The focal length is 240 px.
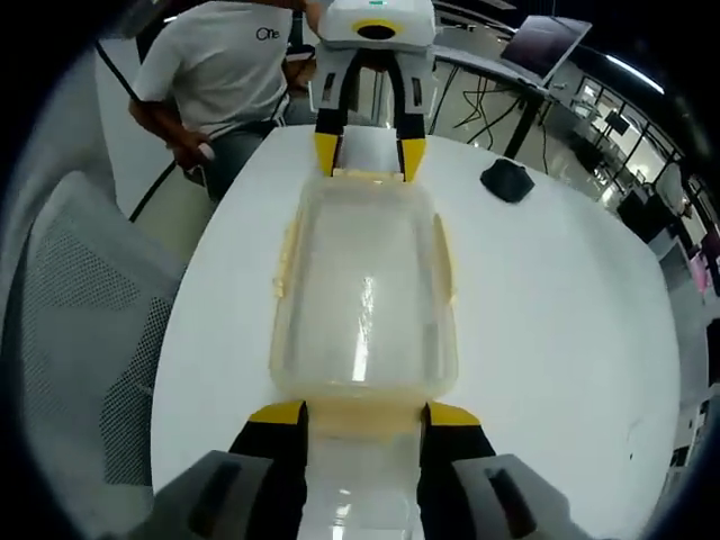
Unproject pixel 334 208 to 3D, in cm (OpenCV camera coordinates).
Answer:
(-2.4, -7.1, 21.3)

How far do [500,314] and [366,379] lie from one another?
0.127 metres

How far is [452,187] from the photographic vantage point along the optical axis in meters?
0.250

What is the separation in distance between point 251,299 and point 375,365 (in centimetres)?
10.6

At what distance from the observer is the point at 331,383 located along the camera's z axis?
14.4 cm

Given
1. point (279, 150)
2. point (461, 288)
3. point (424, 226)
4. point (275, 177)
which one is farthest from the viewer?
point (279, 150)

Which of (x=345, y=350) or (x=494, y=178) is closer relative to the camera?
(x=345, y=350)

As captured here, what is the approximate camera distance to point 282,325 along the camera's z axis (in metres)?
0.162

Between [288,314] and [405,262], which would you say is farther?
[405,262]

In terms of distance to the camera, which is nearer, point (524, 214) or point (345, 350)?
point (345, 350)

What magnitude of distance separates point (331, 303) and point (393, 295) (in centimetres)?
4.6

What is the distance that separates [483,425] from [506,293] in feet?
0.391

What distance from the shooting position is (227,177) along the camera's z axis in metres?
0.551

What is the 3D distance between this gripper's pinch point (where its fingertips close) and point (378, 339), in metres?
0.038

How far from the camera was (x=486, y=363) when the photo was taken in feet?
0.524

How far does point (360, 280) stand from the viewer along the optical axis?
181 mm

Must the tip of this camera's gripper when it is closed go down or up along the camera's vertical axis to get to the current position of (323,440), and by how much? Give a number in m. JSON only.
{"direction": "down", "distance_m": 0.048}

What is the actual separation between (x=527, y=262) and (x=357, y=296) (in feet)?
0.611

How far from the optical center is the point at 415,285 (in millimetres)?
181

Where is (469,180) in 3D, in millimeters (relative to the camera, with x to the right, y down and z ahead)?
(140, -134, 261)

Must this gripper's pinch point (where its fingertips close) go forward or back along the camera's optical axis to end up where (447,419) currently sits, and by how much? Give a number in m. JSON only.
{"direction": "back", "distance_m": 0.043}

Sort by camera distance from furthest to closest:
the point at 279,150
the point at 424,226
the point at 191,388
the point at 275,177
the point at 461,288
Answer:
the point at 279,150
the point at 275,177
the point at 424,226
the point at 461,288
the point at 191,388

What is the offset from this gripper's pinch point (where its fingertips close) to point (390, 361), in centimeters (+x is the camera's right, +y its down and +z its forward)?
(0.9, -0.3, 2.7)

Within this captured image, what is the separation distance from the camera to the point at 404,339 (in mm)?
161

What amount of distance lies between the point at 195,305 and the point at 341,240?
0.140 meters

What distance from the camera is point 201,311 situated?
0.538 feet

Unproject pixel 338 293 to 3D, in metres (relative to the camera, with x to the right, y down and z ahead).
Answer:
(-0.017, 0.006, 0.175)
